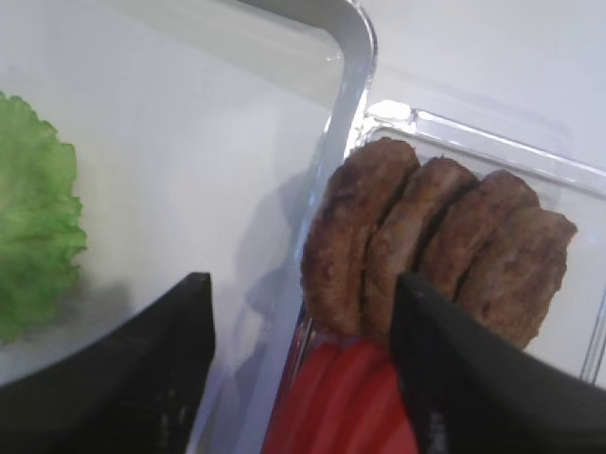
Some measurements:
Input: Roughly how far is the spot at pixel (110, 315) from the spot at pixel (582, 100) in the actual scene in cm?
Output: 27.3 cm
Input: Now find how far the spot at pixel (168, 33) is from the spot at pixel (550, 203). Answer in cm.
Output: 20.0 cm
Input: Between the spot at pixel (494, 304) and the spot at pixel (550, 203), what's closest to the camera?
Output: The spot at pixel (494, 304)
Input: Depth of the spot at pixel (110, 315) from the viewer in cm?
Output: 22.5 cm
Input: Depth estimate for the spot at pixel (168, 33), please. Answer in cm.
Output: 22.6 cm
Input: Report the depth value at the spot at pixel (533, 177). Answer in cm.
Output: 20.9 cm
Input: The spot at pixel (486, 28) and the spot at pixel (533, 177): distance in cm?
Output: 9.2 cm
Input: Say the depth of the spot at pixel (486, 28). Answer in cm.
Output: 24.9 cm
